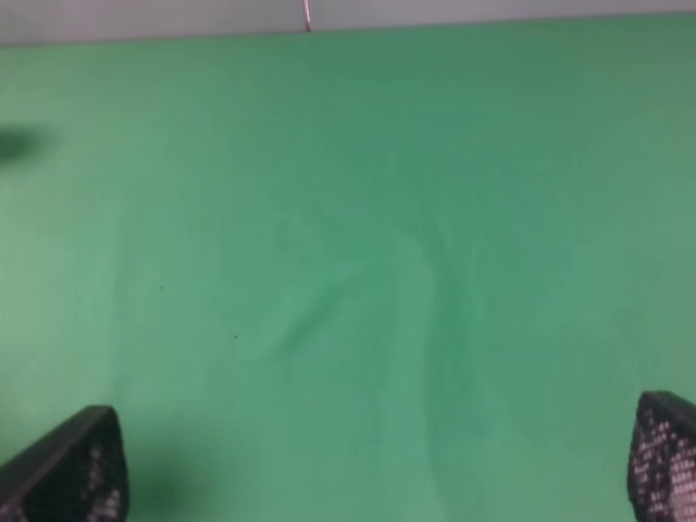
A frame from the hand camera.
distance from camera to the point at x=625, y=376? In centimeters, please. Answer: I'd estimate 39.3 cm.
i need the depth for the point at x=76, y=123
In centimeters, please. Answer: Close to 58.1 cm.
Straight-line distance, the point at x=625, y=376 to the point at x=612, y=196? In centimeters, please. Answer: That's roughly 15.6 cm.
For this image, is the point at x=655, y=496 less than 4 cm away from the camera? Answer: no
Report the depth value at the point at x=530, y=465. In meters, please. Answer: 0.360 m.
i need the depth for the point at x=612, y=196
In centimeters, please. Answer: 49.2 cm from the camera.
